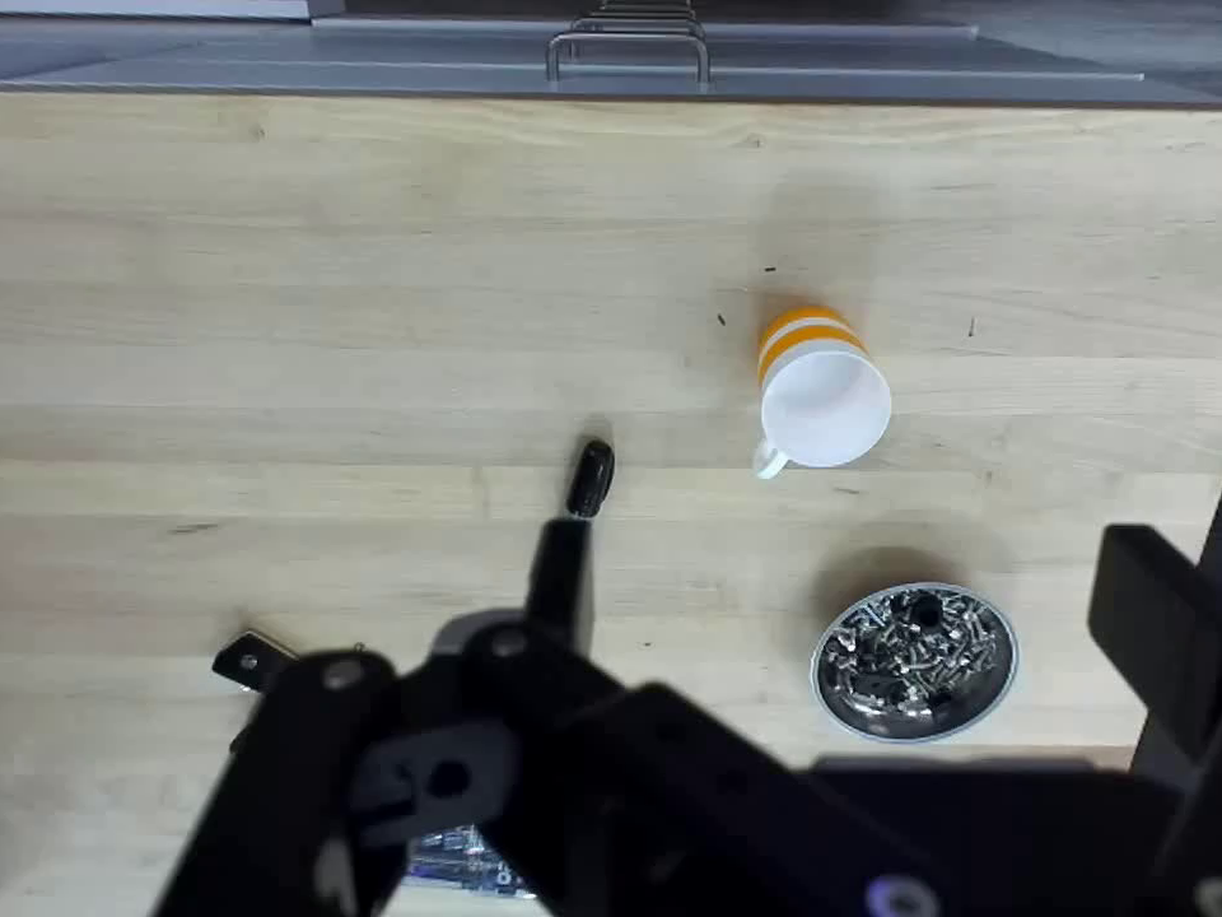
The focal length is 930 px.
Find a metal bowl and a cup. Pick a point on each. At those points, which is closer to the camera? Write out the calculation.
Metal bowl: pixel (917, 653), depth ≈ 68.4 cm
Cup: pixel (826, 396), depth ≈ 52.7 cm
Depths: 52.7 < 68.4
Closer to the camera: cup
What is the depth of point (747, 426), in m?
0.621
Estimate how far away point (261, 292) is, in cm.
57.8
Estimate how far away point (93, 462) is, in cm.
63.5
